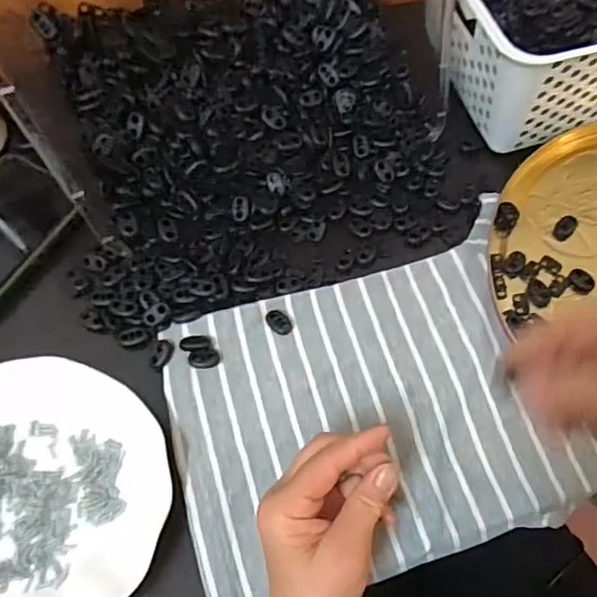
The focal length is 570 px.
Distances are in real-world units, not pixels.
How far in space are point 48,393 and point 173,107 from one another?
23.4cm

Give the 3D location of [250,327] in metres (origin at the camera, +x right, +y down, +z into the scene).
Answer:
(-0.033, 0.024, 0.435)

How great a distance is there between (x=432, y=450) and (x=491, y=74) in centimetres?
29.3

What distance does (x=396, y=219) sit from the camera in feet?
1.536

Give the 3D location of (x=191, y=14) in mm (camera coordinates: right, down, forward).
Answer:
(-78, -218, 489)

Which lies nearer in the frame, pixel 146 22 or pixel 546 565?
pixel 546 565

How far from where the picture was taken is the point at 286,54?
49.3 centimetres

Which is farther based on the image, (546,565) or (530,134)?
(530,134)

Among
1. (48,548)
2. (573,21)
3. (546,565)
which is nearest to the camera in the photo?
(48,548)

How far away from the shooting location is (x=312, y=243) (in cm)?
46.6

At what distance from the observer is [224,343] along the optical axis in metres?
0.432

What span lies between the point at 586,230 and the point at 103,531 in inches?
16.61

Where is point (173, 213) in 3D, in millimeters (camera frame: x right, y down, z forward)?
(-92, -62, 470)

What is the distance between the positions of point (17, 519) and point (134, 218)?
0.224 metres

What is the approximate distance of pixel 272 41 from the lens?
19.48 inches

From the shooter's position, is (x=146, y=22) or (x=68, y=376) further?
(x=146, y=22)

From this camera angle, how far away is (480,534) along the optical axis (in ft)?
1.159

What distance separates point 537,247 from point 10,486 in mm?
416

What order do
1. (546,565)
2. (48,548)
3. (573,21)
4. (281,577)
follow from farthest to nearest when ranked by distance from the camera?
1. (573,21)
2. (546,565)
3. (48,548)
4. (281,577)

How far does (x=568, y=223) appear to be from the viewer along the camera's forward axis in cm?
44.3

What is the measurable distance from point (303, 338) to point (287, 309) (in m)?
0.026

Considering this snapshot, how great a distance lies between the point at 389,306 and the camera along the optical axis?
1.425ft

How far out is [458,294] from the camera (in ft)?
1.420
